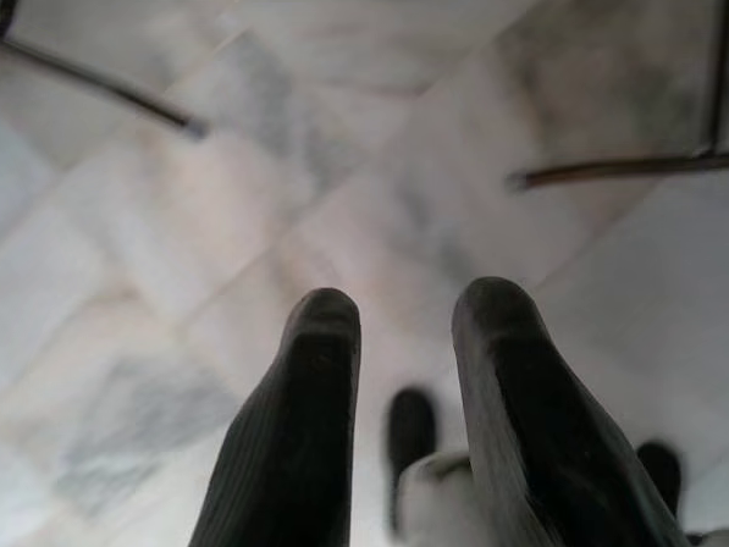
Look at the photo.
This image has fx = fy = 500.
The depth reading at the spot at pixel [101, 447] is 0.669 m.
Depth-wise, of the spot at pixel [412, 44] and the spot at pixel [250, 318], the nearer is the spot at pixel [250, 318].
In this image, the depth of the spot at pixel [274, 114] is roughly 0.729 m.
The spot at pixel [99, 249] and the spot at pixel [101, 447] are 0.266 m apart.
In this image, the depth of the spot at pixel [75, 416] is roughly 0.674 m.
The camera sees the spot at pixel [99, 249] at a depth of 0.701 m.
